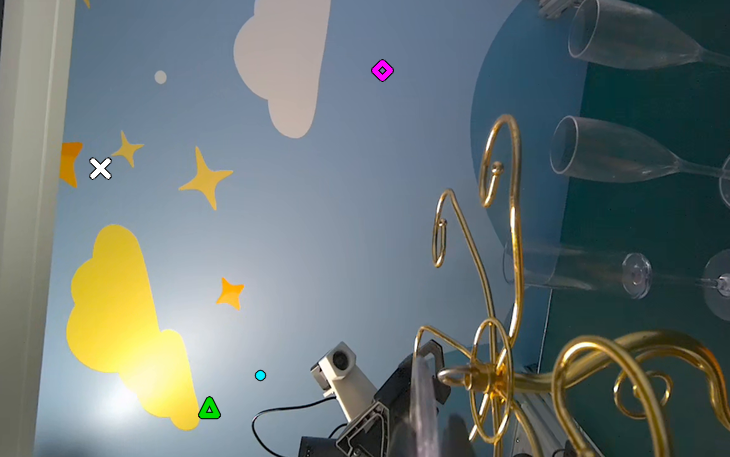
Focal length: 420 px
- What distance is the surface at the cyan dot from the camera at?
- 0.888 m.
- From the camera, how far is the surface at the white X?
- 0.830 m.
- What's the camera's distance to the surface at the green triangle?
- 0.897 m.
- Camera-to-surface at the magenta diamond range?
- 0.803 m.
